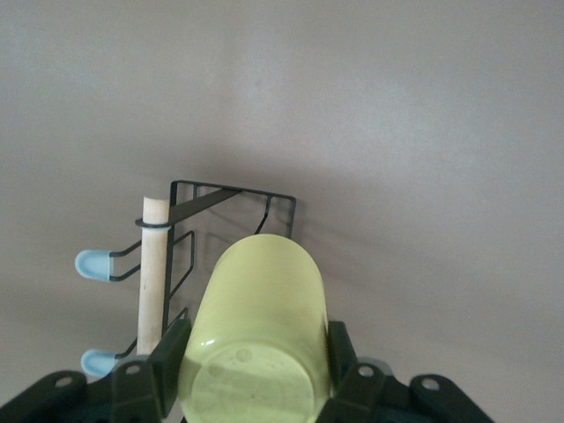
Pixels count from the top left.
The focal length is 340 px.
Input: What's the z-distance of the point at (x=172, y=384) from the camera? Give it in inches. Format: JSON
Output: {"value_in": 5.1}
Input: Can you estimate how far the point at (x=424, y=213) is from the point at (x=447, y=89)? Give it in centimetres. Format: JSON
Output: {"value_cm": 11.9}
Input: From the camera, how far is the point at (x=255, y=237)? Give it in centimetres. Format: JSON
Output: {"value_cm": 19.2}
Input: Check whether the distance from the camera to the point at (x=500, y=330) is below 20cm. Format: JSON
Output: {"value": false}
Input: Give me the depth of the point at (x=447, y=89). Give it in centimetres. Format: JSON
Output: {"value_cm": 31.5}
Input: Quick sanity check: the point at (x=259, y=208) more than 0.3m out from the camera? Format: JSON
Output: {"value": true}
